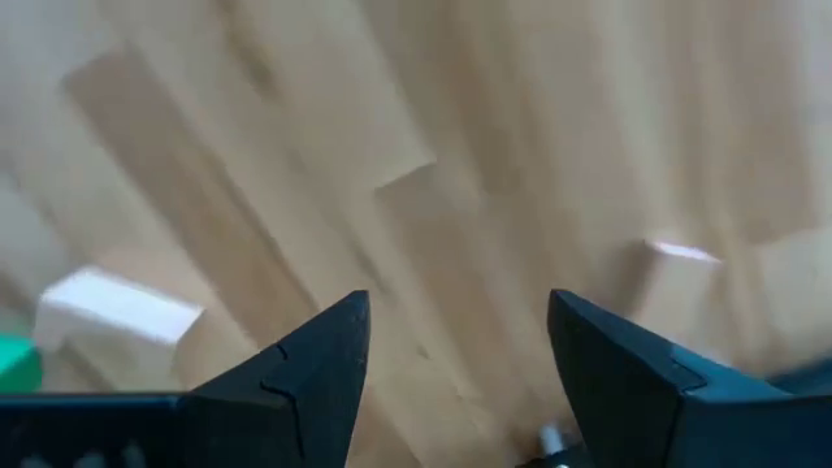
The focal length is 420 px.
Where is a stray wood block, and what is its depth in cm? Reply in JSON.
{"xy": [122, 324], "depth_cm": 20.8}
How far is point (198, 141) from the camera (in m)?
0.19
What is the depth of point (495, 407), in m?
0.26
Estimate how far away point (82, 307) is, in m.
0.21
